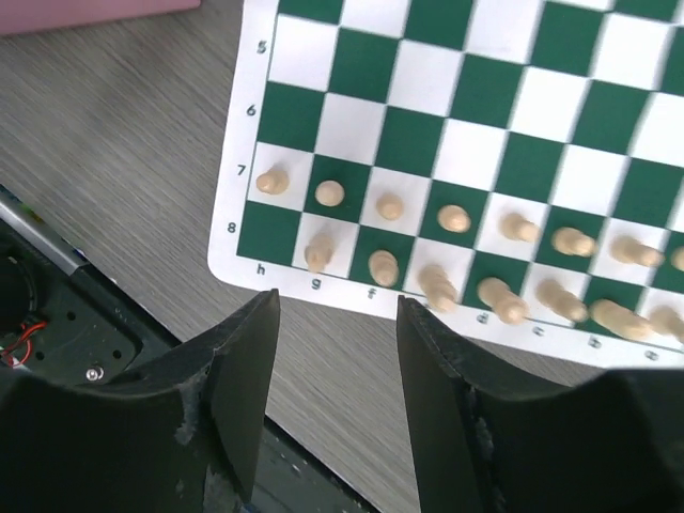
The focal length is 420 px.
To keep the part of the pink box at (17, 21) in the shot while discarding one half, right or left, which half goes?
right
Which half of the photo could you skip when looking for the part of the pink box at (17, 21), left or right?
right
